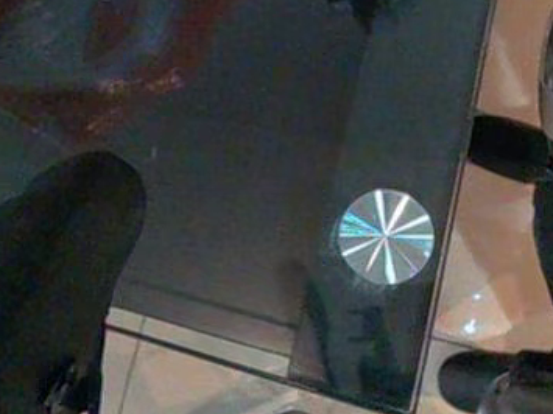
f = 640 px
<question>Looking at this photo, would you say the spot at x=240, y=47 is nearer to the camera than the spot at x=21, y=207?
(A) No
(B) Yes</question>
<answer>A</answer>
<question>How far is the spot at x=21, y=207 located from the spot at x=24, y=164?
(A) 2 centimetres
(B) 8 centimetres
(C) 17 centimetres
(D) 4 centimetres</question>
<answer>C</answer>
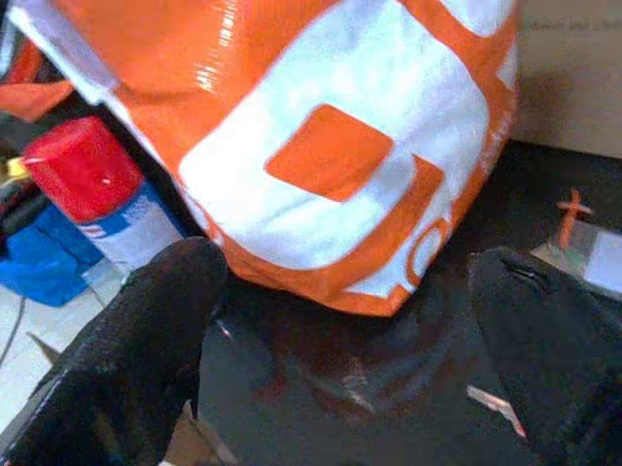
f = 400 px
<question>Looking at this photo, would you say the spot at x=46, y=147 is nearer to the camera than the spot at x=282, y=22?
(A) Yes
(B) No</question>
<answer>B</answer>
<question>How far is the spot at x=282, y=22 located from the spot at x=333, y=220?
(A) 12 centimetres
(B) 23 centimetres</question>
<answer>A</answer>
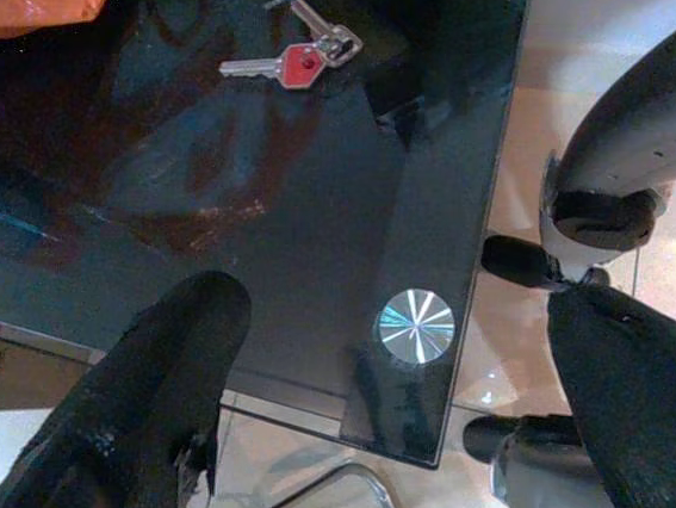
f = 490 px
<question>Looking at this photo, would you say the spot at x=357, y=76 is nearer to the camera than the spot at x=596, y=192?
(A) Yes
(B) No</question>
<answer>A</answer>
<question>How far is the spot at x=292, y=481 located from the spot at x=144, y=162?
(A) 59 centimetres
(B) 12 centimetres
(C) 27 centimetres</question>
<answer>A</answer>
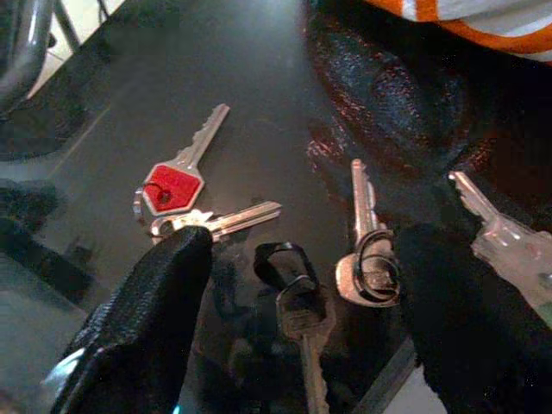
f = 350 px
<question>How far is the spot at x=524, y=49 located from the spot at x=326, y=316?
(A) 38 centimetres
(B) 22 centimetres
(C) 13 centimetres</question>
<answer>C</answer>
